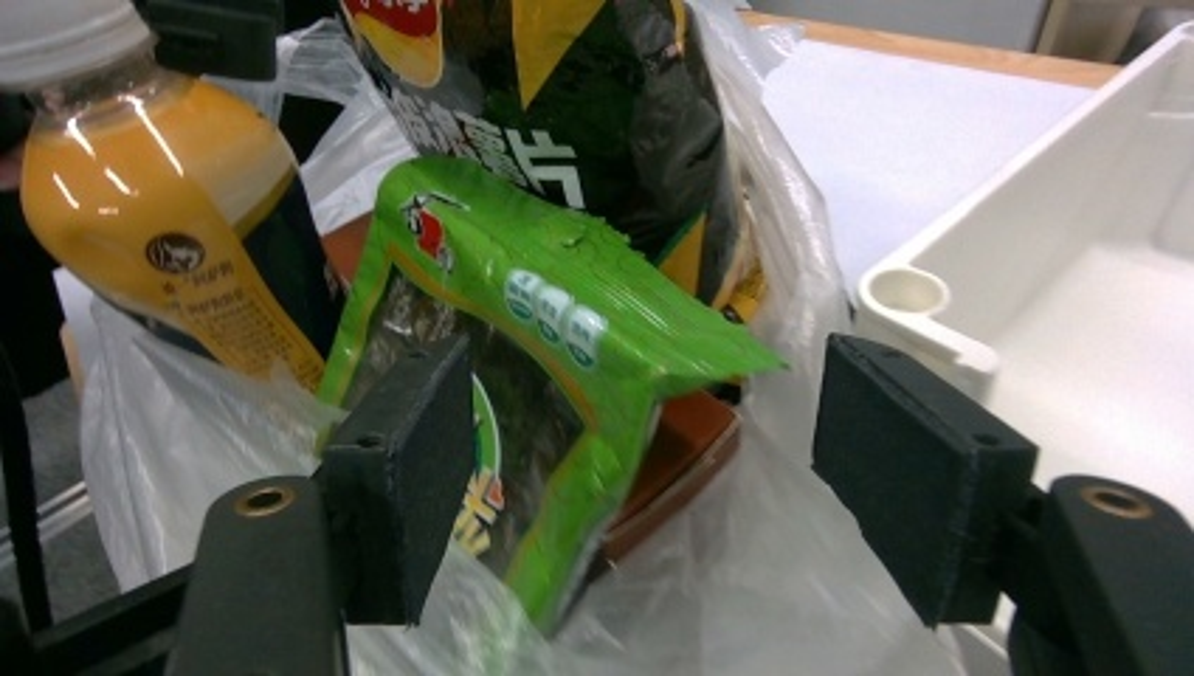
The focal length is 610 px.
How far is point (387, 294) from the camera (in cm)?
15.9
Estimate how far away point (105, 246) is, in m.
0.134
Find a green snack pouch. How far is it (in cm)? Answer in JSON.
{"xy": [491, 266], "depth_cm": 13.0}
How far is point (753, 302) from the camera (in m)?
0.218
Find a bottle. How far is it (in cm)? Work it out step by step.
Position in the image: (164, 198)
Edge pixels: (85, 282), (238, 99)
Apparent span = √((238 − 85)² + (282 − 99)²) = 239 px
Real span ≈ 5.6 cm
Depth = focal length × real span / apparent span = 610 × 5.6 / 239 = 14.3 cm
